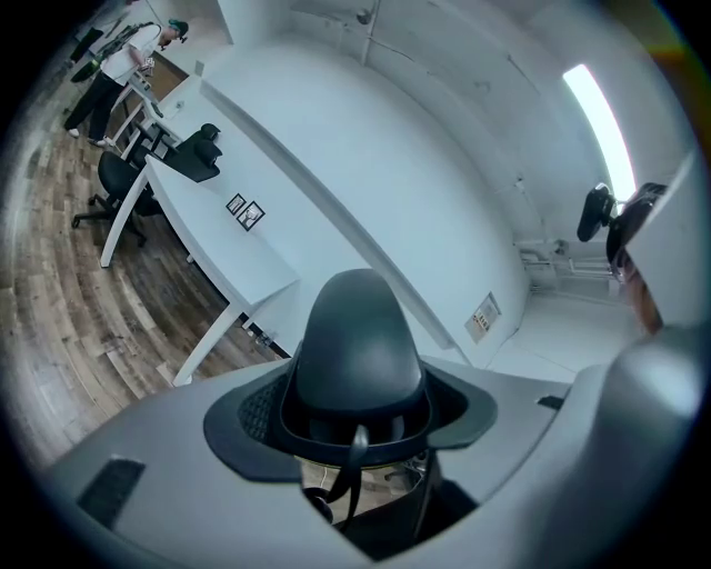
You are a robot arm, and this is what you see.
The table at (211, 222) lies at a distance from the spot at (338, 150) of about 1.19 m.
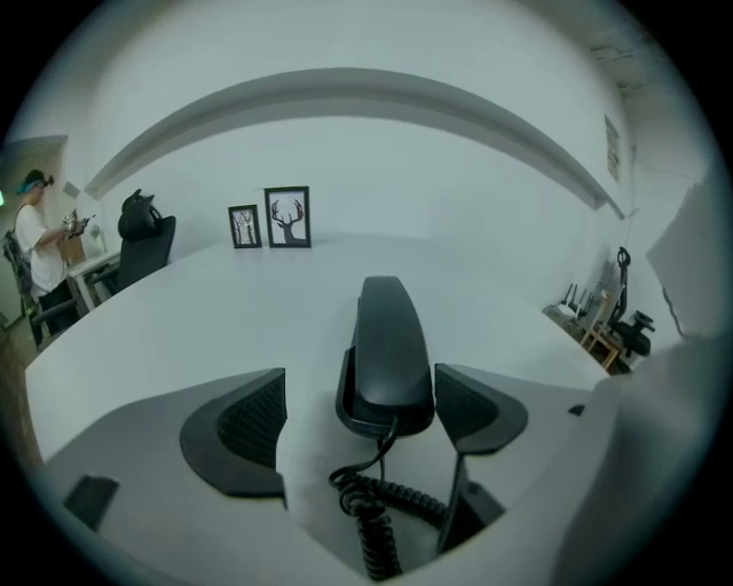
The spot at (455, 190) lies at a distance from the spot at (284, 338) of about 0.92 m.
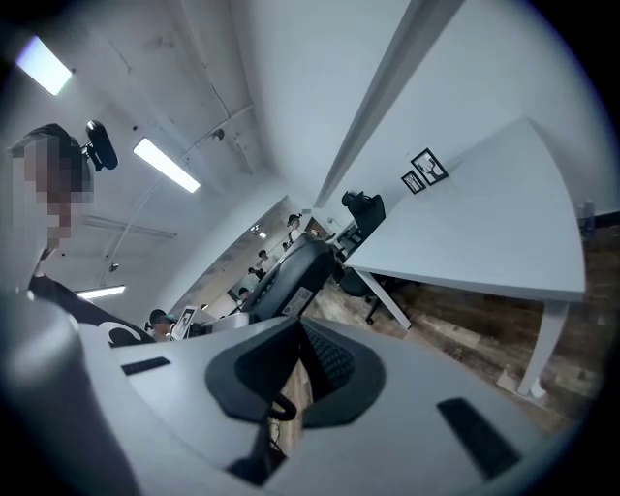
The handset at (290, 275) lies at a distance from the spot at (198, 190) of about 3.38 m.
